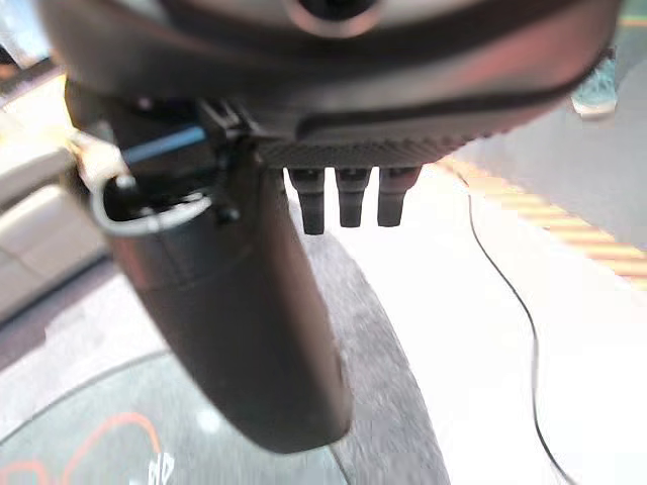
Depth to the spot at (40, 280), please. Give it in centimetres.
106.1 centimetres

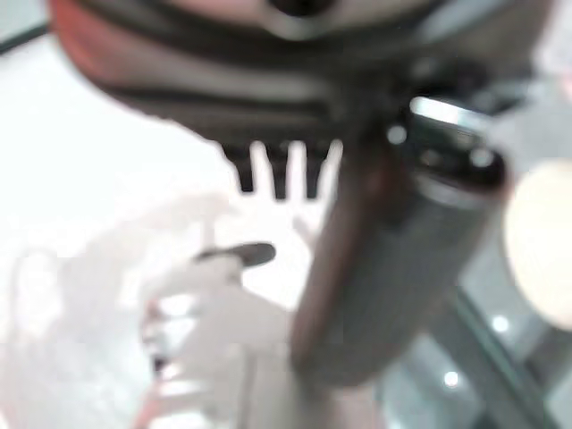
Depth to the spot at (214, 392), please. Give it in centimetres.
12.5 centimetres

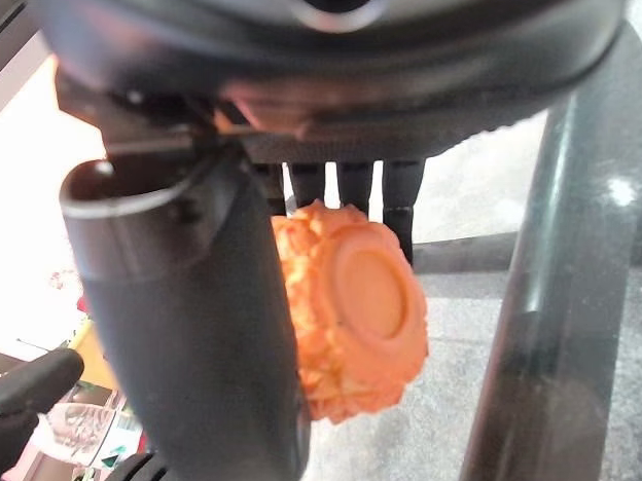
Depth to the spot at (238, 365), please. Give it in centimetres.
5.9 centimetres

